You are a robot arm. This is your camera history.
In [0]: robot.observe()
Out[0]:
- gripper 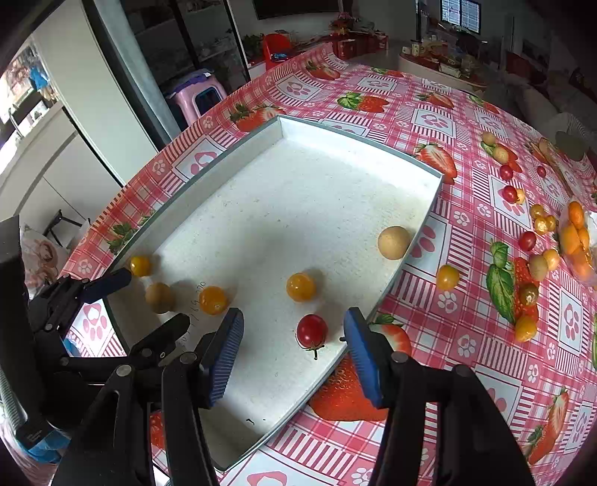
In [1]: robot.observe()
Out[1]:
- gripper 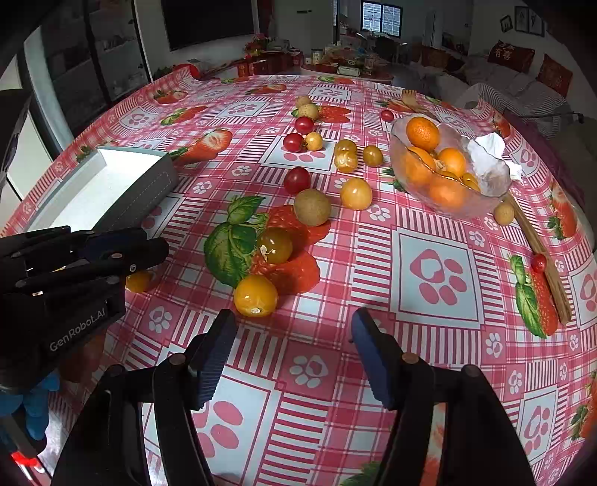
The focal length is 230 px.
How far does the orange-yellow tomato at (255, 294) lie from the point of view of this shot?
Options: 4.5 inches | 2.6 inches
4.5 inches
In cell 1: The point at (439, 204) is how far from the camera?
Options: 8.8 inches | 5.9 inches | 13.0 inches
5.9 inches
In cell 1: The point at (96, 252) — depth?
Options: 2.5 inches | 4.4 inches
4.4 inches
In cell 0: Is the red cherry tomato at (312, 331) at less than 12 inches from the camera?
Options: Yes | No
Yes
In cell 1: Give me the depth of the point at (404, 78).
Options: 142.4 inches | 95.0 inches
95.0 inches
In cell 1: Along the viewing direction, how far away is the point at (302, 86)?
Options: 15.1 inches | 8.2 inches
15.1 inches
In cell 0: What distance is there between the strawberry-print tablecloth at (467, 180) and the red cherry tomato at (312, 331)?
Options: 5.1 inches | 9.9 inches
9.9 inches
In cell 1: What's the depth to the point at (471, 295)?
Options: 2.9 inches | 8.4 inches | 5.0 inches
5.0 inches
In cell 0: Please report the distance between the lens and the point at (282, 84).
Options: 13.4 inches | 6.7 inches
13.4 inches
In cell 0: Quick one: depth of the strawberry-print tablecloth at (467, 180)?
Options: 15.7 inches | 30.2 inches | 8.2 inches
8.2 inches
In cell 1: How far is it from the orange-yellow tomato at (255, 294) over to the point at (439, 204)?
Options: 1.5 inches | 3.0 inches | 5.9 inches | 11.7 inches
5.9 inches
